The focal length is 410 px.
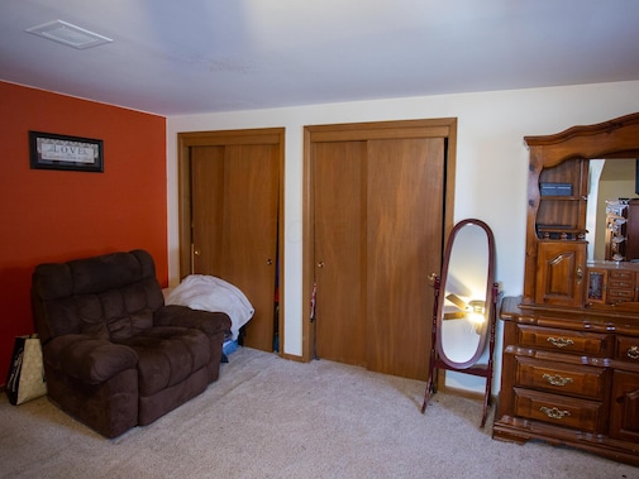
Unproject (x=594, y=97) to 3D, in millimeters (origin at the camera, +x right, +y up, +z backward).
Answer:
(1781, 919, -2550)

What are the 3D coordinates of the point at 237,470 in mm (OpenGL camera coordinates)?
(-444, -1265, -2314)

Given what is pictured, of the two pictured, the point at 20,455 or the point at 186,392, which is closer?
the point at 20,455

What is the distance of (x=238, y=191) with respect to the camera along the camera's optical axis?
398 centimetres

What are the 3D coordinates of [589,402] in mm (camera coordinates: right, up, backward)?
(1564, -945, -2320)

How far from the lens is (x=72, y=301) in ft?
9.81

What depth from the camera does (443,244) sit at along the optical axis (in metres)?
3.14

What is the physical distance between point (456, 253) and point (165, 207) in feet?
9.66

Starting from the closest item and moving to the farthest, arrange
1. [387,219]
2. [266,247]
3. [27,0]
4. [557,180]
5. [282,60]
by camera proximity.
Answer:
[27,0] < [282,60] < [557,180] < [387,219] < [266,247]

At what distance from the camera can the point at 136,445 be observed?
2539 millimetres

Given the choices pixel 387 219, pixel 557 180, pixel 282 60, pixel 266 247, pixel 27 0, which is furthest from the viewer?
pixel 266 247

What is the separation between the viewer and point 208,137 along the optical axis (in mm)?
4035

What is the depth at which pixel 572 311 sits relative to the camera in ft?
8.04

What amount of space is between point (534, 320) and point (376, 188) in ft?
5.01

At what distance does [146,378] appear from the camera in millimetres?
2668

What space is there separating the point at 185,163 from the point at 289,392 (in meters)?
2.45

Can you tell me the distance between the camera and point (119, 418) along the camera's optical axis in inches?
101

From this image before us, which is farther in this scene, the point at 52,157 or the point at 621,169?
the point at 52,157

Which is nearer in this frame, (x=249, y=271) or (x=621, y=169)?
(x=621, y=169)

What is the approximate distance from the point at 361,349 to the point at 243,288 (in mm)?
1284

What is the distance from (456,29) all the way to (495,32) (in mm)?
179

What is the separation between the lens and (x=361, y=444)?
253 cm

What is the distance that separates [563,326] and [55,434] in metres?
3.13
